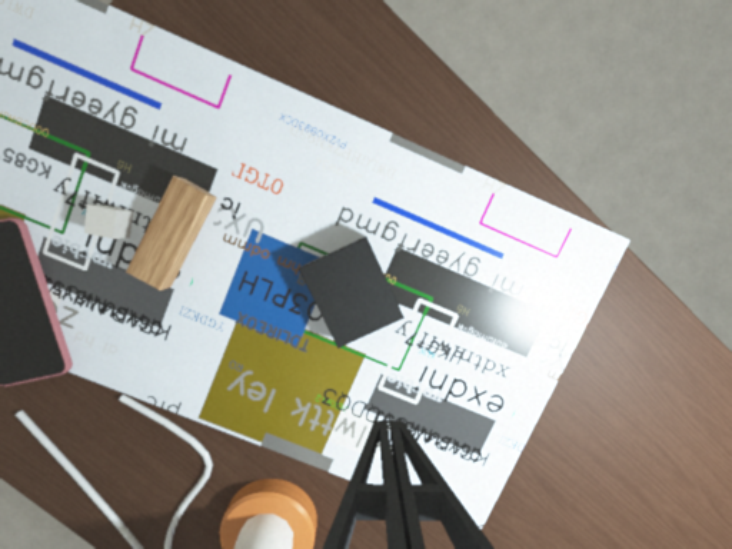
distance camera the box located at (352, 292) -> 32.3 cm.
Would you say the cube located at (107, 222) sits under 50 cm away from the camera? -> Yes.
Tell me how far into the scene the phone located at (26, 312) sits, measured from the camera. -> 34.2 cm.
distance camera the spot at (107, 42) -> 32.1 cm.
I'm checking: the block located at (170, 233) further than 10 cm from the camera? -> Yes.
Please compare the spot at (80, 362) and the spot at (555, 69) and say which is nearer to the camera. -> The spot at (80, 362).
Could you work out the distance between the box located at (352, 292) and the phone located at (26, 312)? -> 29.3 cm.
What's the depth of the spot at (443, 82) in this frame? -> 33.1 cm.
